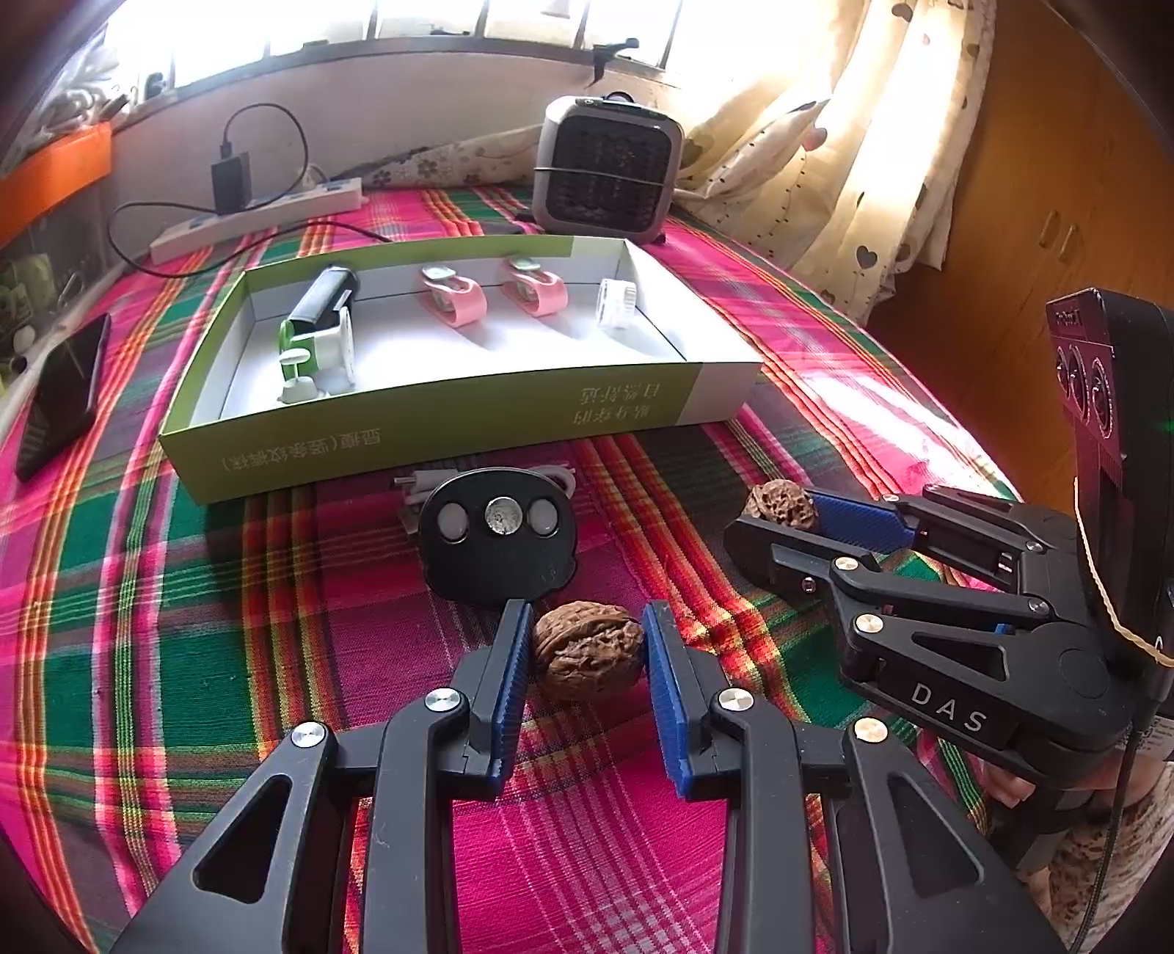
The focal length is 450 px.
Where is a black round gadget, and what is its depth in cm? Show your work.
Position in the image: (499, 534)
Endpoints: (419, 537), (576, 537)
Size in pixels = 576 - 419 = 157 px
Actual size: about 4.5 cm
Distance from the camera = focal length * actual size / size in pixels = 450 * 4.5 / 157 = 12.9 cm
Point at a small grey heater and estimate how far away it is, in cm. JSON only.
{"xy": [609, 157], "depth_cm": 29.1}
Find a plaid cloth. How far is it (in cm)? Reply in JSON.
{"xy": [312, 621], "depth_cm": 11.2}
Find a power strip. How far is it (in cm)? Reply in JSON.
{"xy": [332, 197], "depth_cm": 33.2}
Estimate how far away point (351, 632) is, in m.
0.11
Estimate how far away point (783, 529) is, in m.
0.14
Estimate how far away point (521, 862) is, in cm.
8.4
